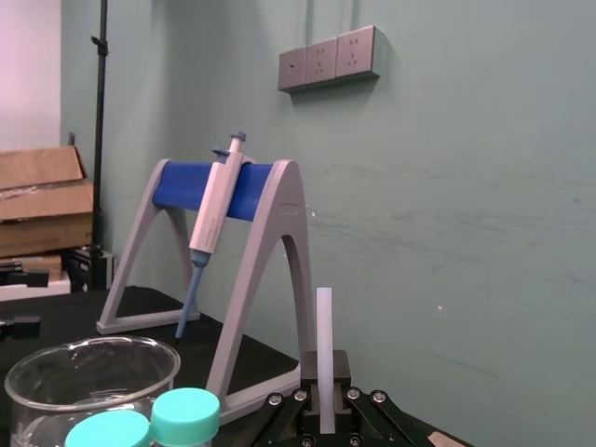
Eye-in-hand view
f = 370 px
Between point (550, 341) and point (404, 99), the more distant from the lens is point (404, 99).
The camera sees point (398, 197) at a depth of 72 centimetres.
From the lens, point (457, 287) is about 64 centimetres away.
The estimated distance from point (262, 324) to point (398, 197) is 52 centimetres.
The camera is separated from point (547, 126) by 54 centimetres.
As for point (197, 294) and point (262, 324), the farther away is point (197, 294).
